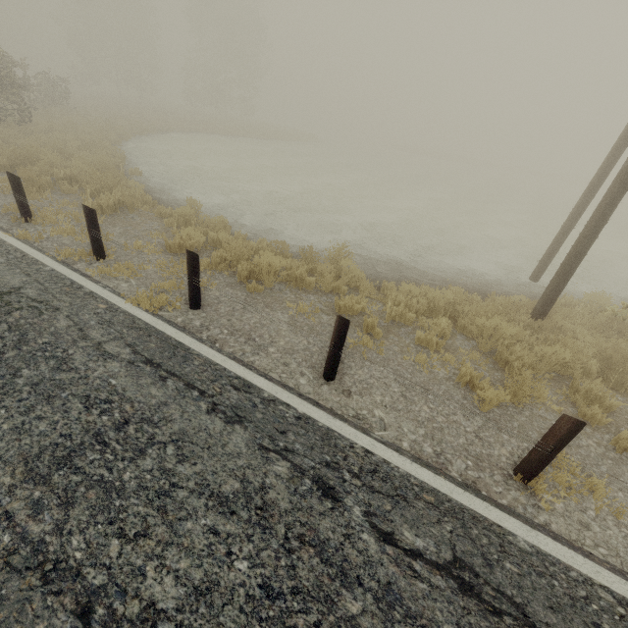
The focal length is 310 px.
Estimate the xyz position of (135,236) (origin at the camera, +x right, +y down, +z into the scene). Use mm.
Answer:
(-4143, -1792, 7305)

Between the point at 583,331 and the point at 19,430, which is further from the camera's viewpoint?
the point at 583,331

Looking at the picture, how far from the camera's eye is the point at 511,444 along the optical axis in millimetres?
3945

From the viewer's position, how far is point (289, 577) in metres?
2.27

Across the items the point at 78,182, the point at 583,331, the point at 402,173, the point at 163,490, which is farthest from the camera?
the point at 402,173

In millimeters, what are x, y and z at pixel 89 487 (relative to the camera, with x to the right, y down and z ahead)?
(-1816, 1403, 2543)

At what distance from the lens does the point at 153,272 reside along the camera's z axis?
20.0 feet

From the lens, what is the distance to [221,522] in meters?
2.50

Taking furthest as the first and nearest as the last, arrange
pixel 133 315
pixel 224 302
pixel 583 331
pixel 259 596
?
pixel 583 331 → pixel 224 302 → pixel 133 315 → pixel 259 596

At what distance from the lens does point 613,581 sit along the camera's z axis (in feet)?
8.76

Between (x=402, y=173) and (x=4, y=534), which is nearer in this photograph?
(x=4, y=534)

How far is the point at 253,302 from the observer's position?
18.8 feet

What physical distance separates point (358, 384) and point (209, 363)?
2.03m

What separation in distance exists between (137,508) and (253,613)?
1155 mm

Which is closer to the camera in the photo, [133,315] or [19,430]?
[19,430]

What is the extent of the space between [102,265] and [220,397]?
3812mm

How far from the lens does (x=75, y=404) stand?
316 cm

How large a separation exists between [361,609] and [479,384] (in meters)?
3.34

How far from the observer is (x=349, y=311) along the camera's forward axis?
5914 mm

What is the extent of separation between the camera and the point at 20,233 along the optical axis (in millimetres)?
6148
